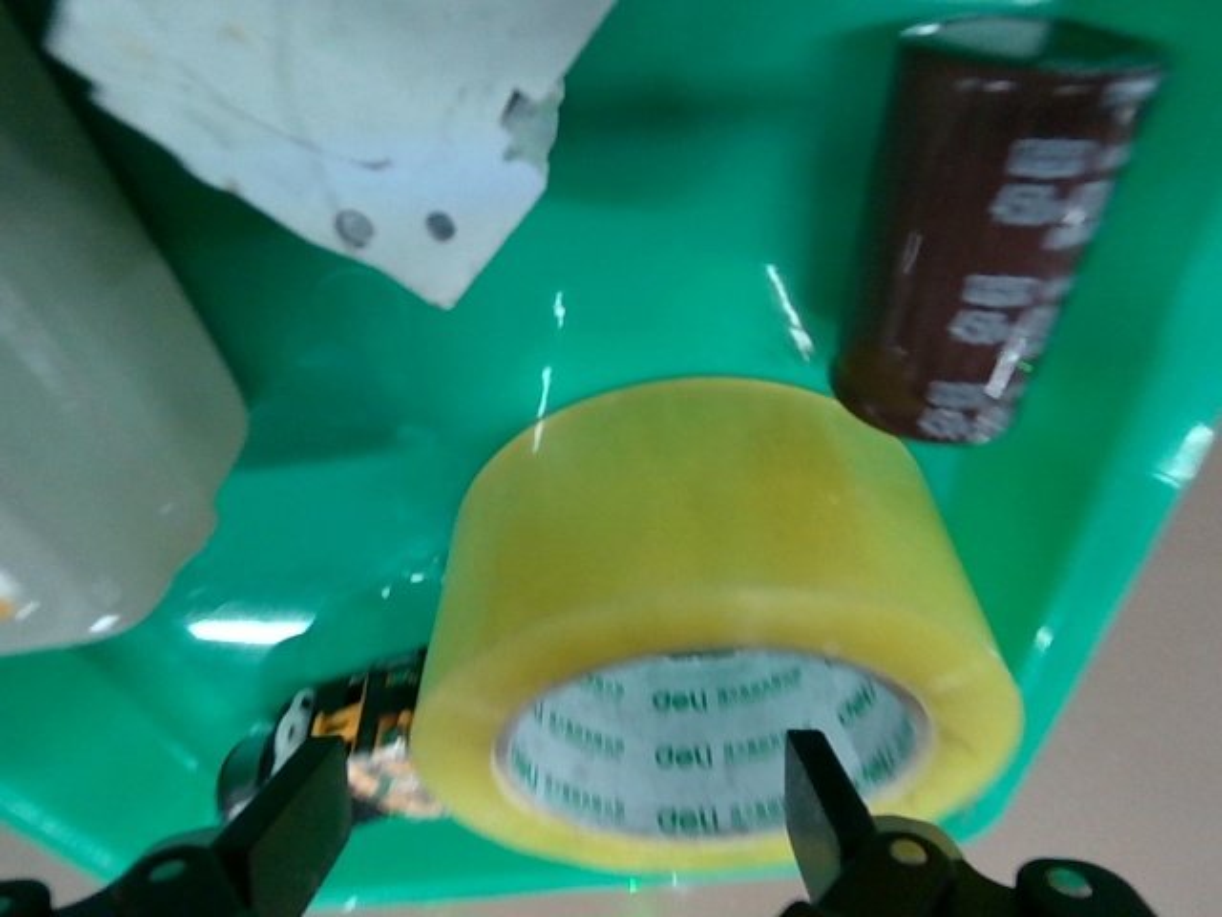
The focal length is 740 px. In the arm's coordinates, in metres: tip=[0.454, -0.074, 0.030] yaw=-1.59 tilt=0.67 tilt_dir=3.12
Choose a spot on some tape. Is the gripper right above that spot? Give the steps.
Tape: pixel (701, 568)
Where the gripper would land: (570, 746)
Gap right in the picture ≈ 0.024 m
Gap up in the picture ≈ 0.075 m
Picture right, in the arm's axes = (cos(yaw), sin(yaw)) = (cos(-1.59), sin(-1.59)) = (-0.019, -1.000)
Picture up, in the arm's axes = (-sin(yaw), cos(yaw)) = (1.000, -0.019)
Move = gap right · picture right + gap up · picture up = 0.024 · (-0.019, -1.000) + 0.075 · (1.000, -0.019) = (0.075, -0.025) m
Goal = tip + move = (0.454, -0.074) + (0.075, -0.025) = (0.529, -0.099) m
Length of the move = √(0.075² + (-0.025)²) = 0.079 m
Lined up (within 0.02 m)? 0.079 ≥ 0.02, so no
